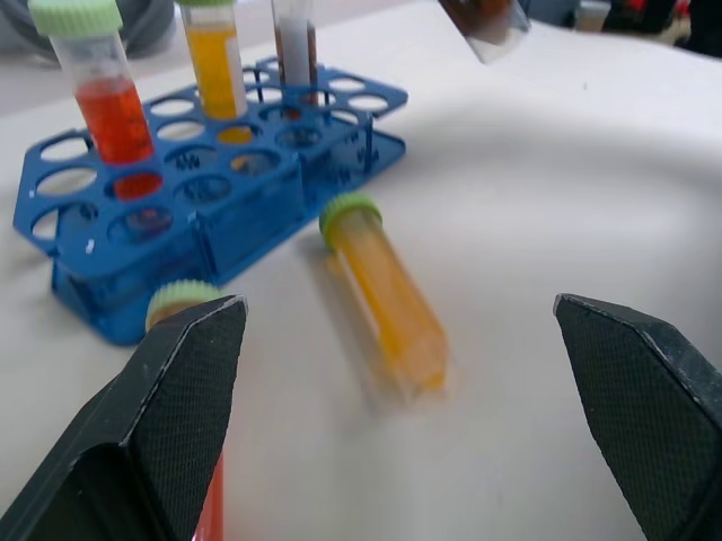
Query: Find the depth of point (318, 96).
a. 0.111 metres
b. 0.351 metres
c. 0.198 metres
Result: b
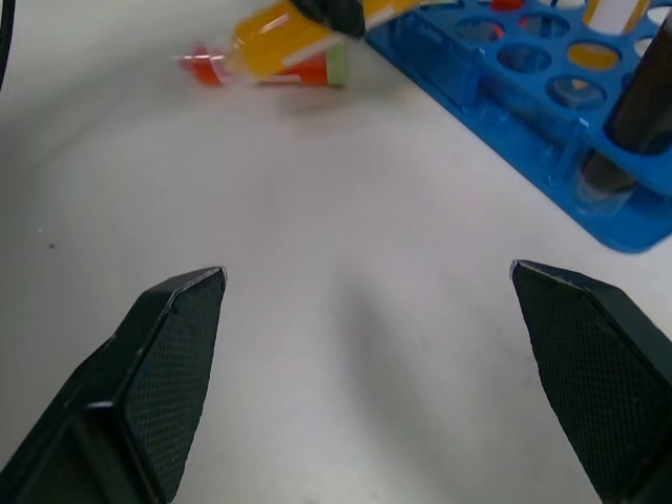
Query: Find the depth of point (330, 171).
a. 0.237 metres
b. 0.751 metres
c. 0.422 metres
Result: a
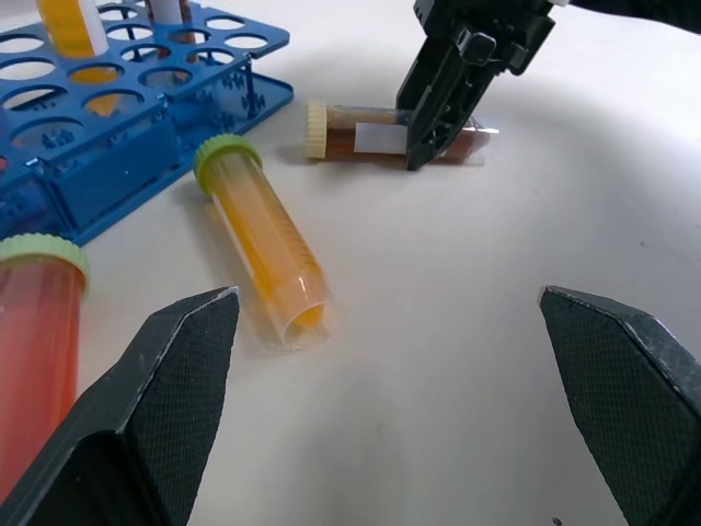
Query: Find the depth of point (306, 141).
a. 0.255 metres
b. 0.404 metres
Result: a
